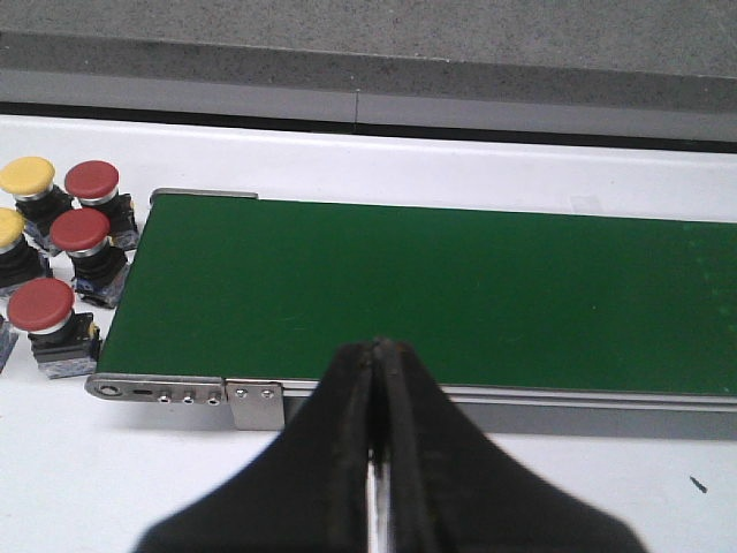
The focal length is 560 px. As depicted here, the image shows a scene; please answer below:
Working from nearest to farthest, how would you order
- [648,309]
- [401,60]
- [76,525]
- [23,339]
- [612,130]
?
[76,525]
[648,309]
[23,339]
[401,60]
[612,130]

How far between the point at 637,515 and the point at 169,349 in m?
0.317

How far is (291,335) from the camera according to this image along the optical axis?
1.175 ft

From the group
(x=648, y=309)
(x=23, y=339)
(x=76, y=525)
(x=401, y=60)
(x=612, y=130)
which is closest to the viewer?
(x=76, y=525)

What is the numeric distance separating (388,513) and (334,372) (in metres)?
0.026

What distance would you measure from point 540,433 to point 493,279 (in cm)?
11.5

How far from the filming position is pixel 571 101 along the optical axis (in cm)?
55.7

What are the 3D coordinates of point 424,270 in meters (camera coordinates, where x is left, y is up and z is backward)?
(-0.039, -0.013, -0.398)

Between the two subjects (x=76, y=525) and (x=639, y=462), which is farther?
(x=639, y=462)

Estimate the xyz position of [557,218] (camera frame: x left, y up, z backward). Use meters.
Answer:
(-0.146, 0.025, -0.439)

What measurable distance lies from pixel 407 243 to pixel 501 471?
34.4cm

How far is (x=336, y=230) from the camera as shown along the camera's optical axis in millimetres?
416

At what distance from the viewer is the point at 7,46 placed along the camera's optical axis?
1.663ft

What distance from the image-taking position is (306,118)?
583mm

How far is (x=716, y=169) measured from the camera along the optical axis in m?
0.594

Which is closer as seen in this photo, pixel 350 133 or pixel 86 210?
pixel 86 210

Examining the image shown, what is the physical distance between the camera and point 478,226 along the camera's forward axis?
42.7 cm

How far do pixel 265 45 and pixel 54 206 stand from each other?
223mm

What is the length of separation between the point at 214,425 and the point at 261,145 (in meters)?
0.288

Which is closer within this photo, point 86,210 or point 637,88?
point 86,210

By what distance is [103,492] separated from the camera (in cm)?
35.7

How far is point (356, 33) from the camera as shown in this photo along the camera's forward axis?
20.99 inches

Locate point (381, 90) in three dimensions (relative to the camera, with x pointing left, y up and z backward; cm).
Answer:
(-1.2, 15.6, -54.8)
